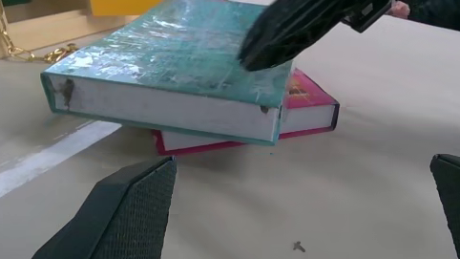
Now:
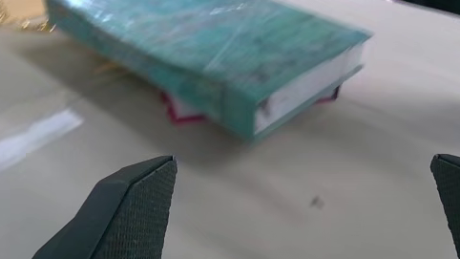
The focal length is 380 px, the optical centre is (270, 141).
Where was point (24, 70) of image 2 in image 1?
[24, 101]
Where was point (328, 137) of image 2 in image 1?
[322, 170]
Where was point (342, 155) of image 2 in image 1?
[334, 191]
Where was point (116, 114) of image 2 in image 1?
[106, 146]
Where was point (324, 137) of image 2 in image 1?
[317, 170]
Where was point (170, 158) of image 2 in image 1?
on the gripper
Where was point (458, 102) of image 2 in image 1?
out of view
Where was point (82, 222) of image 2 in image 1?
on the gripper
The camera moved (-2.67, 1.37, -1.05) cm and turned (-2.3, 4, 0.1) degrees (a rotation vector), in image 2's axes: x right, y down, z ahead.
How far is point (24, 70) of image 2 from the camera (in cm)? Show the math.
Match in image 1: (24, 101)
Lens distortion: small
Corrected for the turn = (24, 101) rotated by (2.3, -4, -0.1) degrees = (-17, 84)
Shift in x = -17 - 24 = -41 px
Pixels from centre = -17 - 270 = -287 px
Depth = (focal length * move right - pixels from centre * move ahead) / shift = (380 * (-2.67) - (-287) * (-1.05)) / (-41) = (-1014.6 - 301.35) / (-41) = -1315.95 / (-41) = 32.1 cm
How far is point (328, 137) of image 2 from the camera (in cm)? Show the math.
Match in image 1: (322, 170)
Lens distortion: small
Corrected for the turn = (322, 170) rotated by (2.3, -4, -0.1) degrees = (295, 154)
Shift in x = 295 - 328 = -33 px
Pixels from centre = 295 - 270 = 25 px
Depth = (focal length * move right - pixels from centre * move ahead) / shift = (380 * (-2.67) - 25 * (-1.05)) / (-33) = (-1014.6 - (-26.25)) / (-33) = -988.35 / (-33) = 29.9 cm
